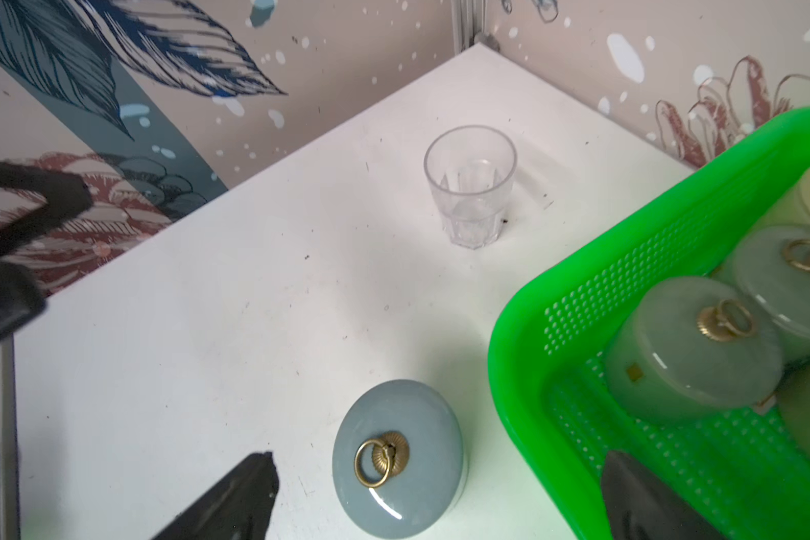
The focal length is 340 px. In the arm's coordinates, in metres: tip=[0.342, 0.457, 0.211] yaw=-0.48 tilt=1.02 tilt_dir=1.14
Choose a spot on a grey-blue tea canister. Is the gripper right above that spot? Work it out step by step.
Grey-blue tea canister: pixel (397, 458)
Going straight down, the gripper lands at: (454, 487)
Gap right in the image ≈ -0.031 m
Gap up in the image ≈ 0.012 m
Image right, in the arm's axes = (cos(yaw), sin(yaw)) = (cos(-0.48), sin(-0.48)) = (0.887, -0.462)
Image up, in the arm's axes = (-sin(yaw), cos(yaw)) = (0.462, 0.887)
Move = gap right * image right + gap up * image up = -0.031 * (0.887, -0.462) + 0.012 * (0.462, 0.887) = (-0.022, 0.025) m
Goal = tip + move = (0.342, 0.457) + (-0.022, 0.025) = (0.320, 0.482) m
Length of the move = sqrt((-0.022)^2 + 0.025^2) = 0.033 m
Lined up (within 0.02 m)? 0.033 >= 0.02, so no
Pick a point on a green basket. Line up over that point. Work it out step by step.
Green basket: pixel (520, 352)
Going straight down, the gripper lands at: (454, 487)
Gap right in the image ≈ 0.045 m
Gap up in the image ≈ 0.072 m
Image right, in the arm's axes = (cos(yaw), sin(yaw)) = (cos(-0.48), sin(-0.48)) = (0.887, -0.462)
Image up, in the arm's axes = (-sin(yaw), cos(yaw)) = (0.462, 0.887)
Move = gap right * image right + gap up * image up = 0.045 * (0.887, -0.462) + 0.072 * (0.462, 0.887) = (0.073, 0.043) m
Goal = tip + move = (0.342, 0.457) + (0.073, 0.043) = (0.415, 0.500) m
Length of the move = sqrt(0.073^2 + 0.043^2) = 0.085 m
Lined up before moving (within 0.02 m)? 0.085 >= 0.02, so no
